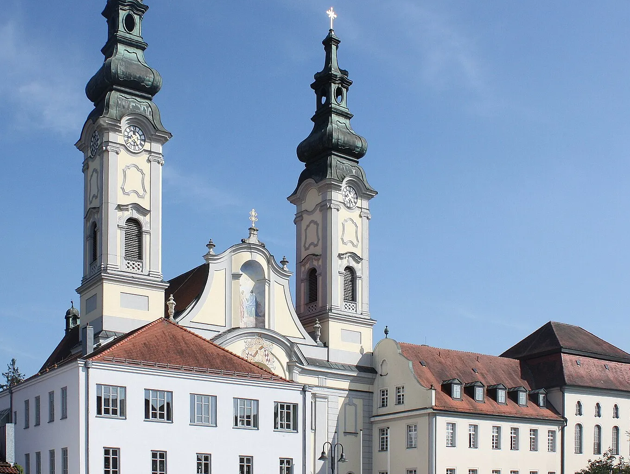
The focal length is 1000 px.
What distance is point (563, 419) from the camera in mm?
58246

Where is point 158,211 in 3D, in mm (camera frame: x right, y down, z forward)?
(-8212, -1317, 52613)

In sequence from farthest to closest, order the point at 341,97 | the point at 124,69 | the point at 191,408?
the point at 341,97, the point at 124,69, the point at 191,408

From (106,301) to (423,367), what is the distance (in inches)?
721

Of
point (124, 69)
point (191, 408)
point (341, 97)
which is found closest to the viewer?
point (191, 408)

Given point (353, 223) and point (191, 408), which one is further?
point (353, 223)

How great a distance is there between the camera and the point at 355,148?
200 feet

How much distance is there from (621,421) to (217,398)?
32.6m

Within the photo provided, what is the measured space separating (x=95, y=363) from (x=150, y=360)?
242 centimetres

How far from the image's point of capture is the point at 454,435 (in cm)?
5350

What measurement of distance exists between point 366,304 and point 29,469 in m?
24.7

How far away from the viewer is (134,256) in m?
51.7

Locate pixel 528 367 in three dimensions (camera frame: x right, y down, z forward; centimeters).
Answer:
(1316, 807, 6207)

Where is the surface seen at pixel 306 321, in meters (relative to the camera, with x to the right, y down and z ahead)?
(-0.52, 5.01, 59.31)

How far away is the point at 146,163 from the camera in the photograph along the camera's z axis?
173 ft

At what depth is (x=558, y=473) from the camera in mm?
57515

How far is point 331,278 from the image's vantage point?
58.3m

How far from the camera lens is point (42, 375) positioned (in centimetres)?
3881

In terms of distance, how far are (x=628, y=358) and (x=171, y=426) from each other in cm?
3736

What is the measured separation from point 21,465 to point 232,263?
1660 centimetres

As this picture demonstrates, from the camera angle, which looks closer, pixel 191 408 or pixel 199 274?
pixel 191 408

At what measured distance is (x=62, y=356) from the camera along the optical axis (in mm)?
59362
